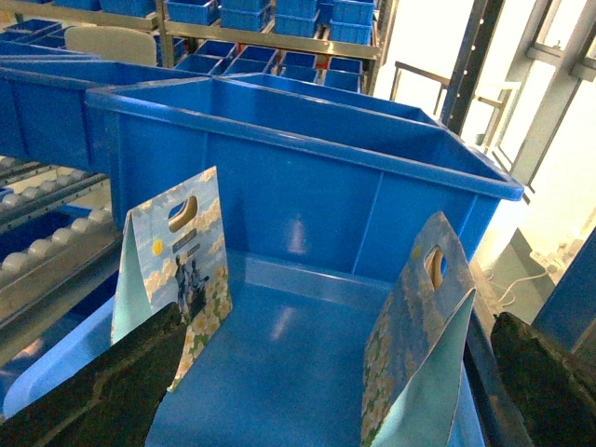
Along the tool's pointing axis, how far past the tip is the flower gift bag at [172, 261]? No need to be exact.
Around 6 in.
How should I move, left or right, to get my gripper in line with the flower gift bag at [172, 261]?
Left.
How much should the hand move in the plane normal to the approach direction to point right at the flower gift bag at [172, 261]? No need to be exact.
4 in left / 4 in down.
